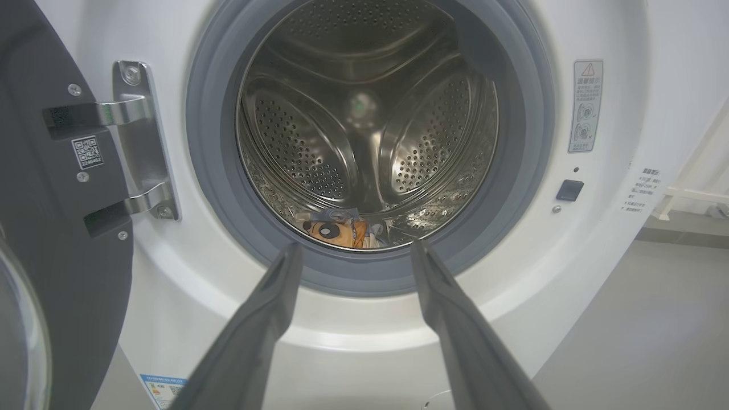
1. Of the two, the point at (x=602, y=274) and the door at (x=56, y=274), which one is farther back?
the point at (x=602, y=274)
2. Compare the depth of the point at (x=412, y=81) and the point at (x=212, y=317); which is closer to the camera?
the point at (x=212, y=317)
3. Estimate the distance between the camera and the point at (x=159, y=147). Give it in cm. Roughly is fine.
23 cm
4. How far does the camera sit from the point at (x=625, y=240) in cm? Roughly is fine.
27 cm
